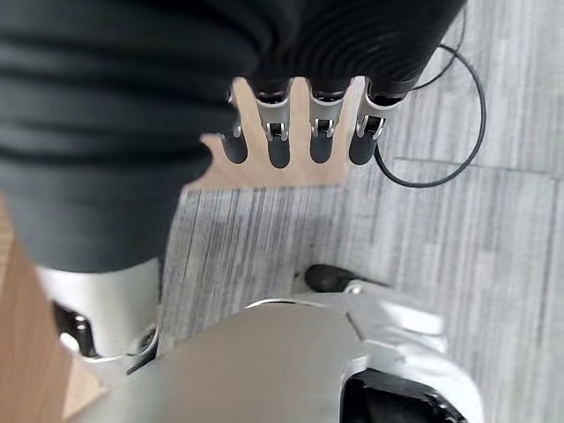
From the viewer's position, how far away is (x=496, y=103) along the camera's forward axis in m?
0.583

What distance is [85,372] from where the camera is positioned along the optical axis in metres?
0.610

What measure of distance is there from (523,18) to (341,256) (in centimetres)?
66.5

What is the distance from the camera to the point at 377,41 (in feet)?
0.223

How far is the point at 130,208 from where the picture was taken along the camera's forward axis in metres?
0.064

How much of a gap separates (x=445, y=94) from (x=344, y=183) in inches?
11.38

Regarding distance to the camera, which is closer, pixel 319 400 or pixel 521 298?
pixel 319 400

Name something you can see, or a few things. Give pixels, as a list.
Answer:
- grey carpet [424, 264]

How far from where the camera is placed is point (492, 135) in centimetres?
57.6

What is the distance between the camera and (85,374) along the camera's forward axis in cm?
60.8

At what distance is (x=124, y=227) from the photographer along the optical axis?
2.64 inches

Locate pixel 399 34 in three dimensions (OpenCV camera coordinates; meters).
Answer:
(0.032, -0.046, 0.067)

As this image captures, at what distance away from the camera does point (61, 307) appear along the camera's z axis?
0.239 ft

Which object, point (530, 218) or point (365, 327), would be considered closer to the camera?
point (365, 327)

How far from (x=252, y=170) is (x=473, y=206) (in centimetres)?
45.8

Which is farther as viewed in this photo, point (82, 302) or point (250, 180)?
point (250, 180)

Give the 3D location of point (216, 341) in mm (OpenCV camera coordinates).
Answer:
(-25, 57, 138)

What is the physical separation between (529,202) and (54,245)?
29.65 inches
